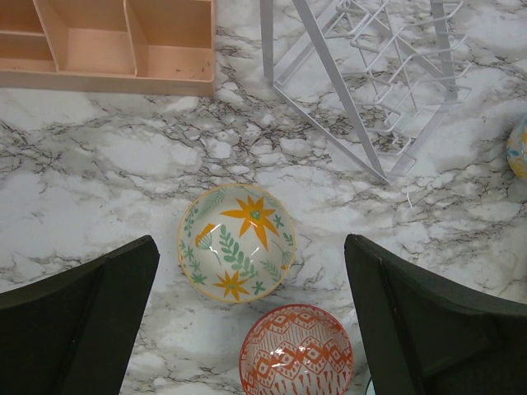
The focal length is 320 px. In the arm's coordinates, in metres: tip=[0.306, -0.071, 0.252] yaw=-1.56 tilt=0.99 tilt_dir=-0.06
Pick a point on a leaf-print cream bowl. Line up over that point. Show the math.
Leaf-print cream bowl: at (236, 242)
Going straight down, the gripper lands at: (237, 240)
Error right in the image ≈ -0.001 m
Error up in the image ≈ -0.002 m
Image right, in the arm's axes = (cos(yaw), sin(yaw)) = (cos(-1.56), sin(-1.56)) = (0.011, -1.000)
Image up, in the arm's axes = (-sin(yaw), cos(yaw)) = (1.000, 0.011)
Move = error right * image right + error up * image up = -0.001 * (0.011, -1.000) + (-0.002) * (1.000, 0.011) = (-0.002, 0.001) m
Goal = tip + move = (0.306, -0.071) + (-0.002, 0.001) = (0.304, -0.070) m
Distance to move = sqrt((-0.002)^2 + 0.001^2) = 0.002 m
Already lined up (within 0.02 m)? 0.002 < 0.02, so yes
